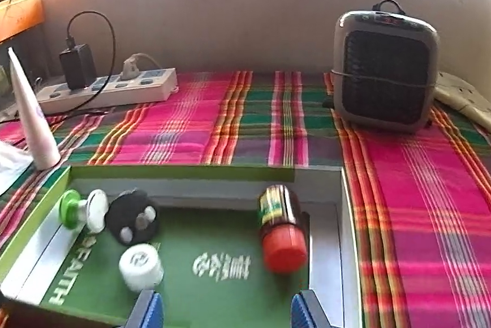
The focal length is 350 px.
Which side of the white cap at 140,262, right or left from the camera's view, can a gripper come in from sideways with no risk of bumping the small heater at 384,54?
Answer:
Left.
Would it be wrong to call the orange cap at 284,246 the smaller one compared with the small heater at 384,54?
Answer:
No.
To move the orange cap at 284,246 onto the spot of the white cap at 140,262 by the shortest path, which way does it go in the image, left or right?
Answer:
Left.
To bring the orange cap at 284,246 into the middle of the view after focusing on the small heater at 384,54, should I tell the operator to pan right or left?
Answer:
Left.
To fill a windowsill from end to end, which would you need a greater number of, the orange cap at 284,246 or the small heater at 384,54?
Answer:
The orange cap.
